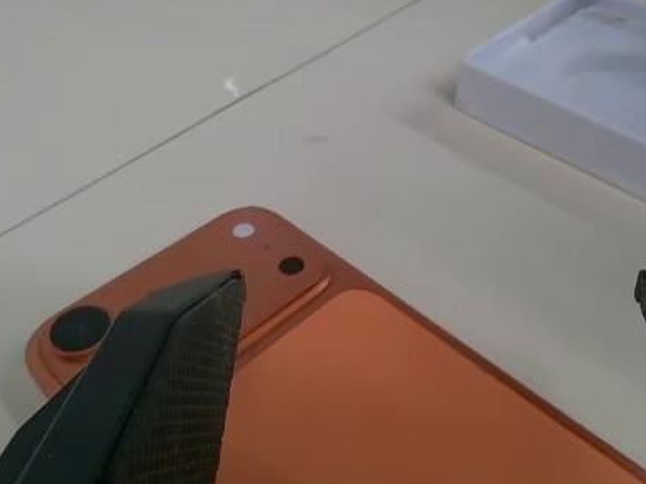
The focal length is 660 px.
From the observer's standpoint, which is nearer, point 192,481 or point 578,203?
point 192,481

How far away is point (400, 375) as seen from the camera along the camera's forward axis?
0.159 meters

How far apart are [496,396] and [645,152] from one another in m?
0.108

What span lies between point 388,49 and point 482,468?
0.207m

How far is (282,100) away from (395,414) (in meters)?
0.157

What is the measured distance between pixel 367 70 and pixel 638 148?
12.1 centimetres

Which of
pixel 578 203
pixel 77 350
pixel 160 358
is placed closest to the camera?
pixel 160 358

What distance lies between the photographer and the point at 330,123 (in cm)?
25.5

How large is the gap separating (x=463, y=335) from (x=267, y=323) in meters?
0.053

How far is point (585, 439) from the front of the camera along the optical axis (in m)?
0.141

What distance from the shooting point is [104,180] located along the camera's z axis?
0.778 ft

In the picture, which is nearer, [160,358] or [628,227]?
[160,358]

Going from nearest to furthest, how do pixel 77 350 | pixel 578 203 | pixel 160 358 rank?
pixel 160 358 < pixel 77 350 < pixel 578 203

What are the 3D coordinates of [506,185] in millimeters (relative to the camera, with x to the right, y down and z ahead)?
(65, -20, 225)

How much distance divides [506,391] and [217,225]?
3.90 inches

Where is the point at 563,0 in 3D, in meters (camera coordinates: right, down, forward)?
(0.110, -0.111, 0.288)

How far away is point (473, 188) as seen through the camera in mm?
224

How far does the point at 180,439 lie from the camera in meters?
0.076

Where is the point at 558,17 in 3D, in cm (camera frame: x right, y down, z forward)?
(11.0, -10.5, 29.3)

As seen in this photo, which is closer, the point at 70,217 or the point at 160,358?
the point at 160,358

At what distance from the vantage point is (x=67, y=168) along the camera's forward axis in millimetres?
244

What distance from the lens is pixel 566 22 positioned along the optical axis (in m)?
0.298

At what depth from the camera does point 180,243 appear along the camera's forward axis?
0.198 meters
